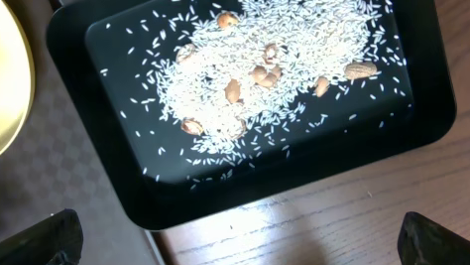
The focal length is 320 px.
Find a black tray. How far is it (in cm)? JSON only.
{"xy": [403, 121], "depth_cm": 28.2}
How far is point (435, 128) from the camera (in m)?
0.256
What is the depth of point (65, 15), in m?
0.236
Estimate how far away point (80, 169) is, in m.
0.296
